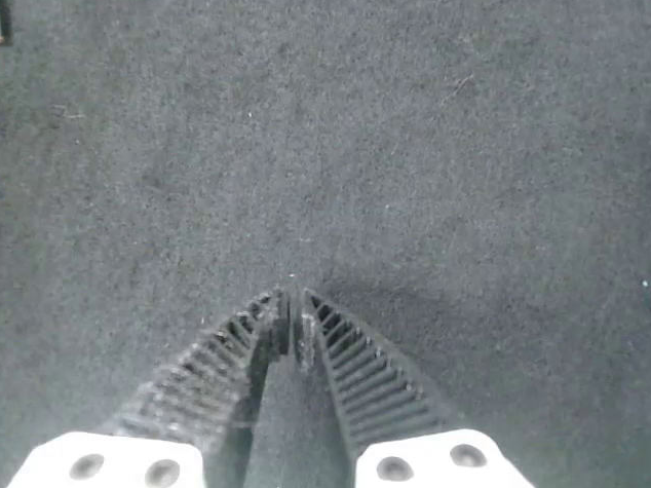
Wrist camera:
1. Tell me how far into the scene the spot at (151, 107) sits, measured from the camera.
14.1 cm
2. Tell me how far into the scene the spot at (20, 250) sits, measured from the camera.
13.9 cm
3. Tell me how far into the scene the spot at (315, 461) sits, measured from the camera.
13.5 cm
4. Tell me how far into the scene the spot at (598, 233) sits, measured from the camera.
13.5 cm
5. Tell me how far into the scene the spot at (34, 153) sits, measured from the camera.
14.1 cm
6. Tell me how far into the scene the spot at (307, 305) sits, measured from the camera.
12.0 cm
